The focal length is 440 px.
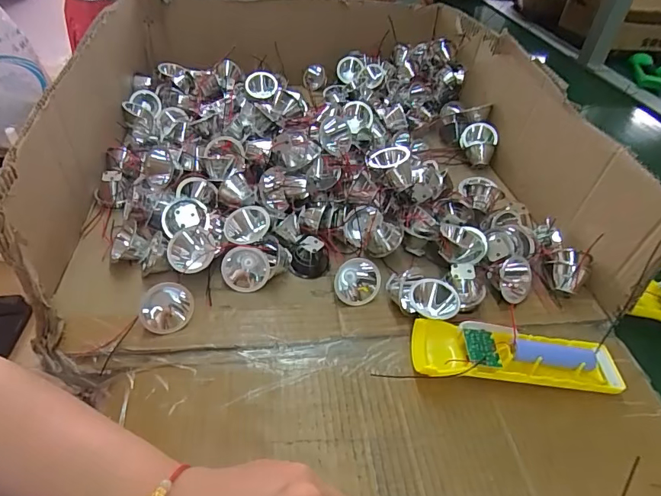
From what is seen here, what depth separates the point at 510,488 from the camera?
0.31m

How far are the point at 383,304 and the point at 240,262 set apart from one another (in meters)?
0.14

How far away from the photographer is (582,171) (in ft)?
1.42

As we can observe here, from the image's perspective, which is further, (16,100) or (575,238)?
(16,100)

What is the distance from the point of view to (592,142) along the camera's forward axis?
1.374ft

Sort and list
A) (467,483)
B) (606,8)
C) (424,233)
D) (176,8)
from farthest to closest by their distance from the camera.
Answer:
(606,8)
(176,8)
(424,233)
(467,483)

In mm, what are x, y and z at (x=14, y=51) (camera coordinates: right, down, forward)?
(-857, -532, 1134)

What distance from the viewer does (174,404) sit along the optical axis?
338 mm

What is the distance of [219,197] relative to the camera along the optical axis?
42.0cm

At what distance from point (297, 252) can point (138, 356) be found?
0.553 feet

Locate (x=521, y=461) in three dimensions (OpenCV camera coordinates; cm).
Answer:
(13.3, 14.9, 32.5)

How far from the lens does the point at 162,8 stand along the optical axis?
0.59 metres

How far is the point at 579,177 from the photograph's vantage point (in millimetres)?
434

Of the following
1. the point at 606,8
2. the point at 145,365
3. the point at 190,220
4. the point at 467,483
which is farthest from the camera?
the point at 606,8

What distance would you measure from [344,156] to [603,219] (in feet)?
0.82

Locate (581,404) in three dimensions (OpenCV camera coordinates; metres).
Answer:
(0.192, 0.120, 0.357)

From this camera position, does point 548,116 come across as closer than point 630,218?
No

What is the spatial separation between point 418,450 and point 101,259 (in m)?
0.32

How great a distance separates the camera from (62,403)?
25.2 cm

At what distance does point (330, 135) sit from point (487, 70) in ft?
0.78

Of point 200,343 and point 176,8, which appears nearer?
point 200,343

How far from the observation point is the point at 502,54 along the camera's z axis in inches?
20.87

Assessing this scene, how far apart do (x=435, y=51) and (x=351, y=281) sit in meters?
0.39
